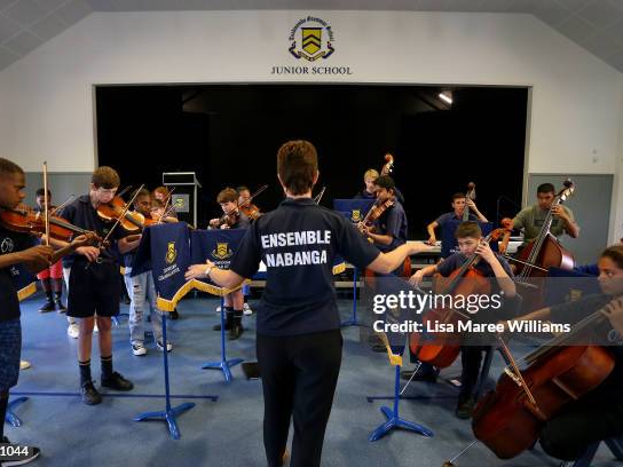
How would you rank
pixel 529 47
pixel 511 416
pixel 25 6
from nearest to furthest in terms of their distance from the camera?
pixel 511 416
pixel 25 6
pixel 529 47

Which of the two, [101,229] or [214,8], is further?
[214,8]

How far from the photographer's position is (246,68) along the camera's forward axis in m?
6.47

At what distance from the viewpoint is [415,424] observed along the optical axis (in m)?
2.66

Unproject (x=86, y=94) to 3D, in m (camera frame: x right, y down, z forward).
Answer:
(-3.86, -2.38, 6.48)

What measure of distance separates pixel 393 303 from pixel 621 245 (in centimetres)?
125

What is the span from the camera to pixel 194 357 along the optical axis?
3783 mm

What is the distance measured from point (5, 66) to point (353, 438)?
787 centimetres

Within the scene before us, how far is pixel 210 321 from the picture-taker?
490cm

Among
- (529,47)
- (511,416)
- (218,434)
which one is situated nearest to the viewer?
(511,416)

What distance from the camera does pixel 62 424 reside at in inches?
102

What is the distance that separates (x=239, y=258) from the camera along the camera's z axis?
5.18 feet

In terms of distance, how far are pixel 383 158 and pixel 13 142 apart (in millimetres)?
6532

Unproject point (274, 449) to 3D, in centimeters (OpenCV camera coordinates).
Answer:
(-16, 90, 162)

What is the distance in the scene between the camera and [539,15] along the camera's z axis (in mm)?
6493

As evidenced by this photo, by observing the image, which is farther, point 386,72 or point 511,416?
point 386,72

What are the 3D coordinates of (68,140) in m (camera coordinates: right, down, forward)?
(-4.21, -1.61, 6.53)

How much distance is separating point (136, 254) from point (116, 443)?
1.20m

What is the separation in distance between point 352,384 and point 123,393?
187cm

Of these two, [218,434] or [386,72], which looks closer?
[218,434]

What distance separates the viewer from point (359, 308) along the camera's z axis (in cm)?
542

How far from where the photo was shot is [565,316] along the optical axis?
7.24 ft

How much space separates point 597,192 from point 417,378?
5697mm
